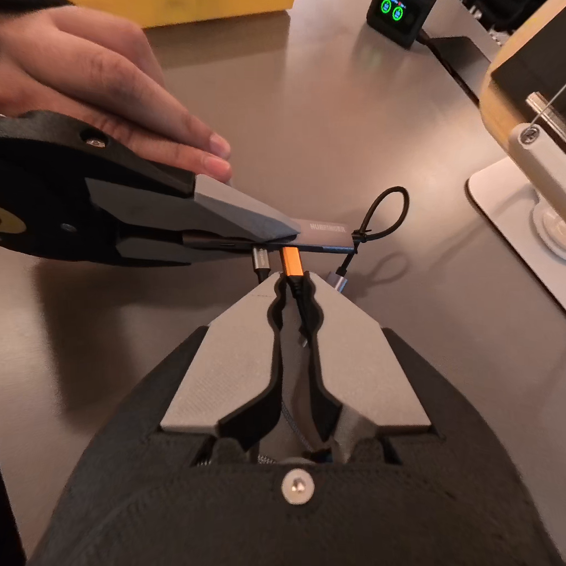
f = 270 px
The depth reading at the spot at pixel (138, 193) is 4.8 inches.
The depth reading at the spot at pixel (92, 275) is 7.7 inches.
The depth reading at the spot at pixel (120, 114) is 5.0 inches.
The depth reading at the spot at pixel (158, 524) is 1.7 inches.
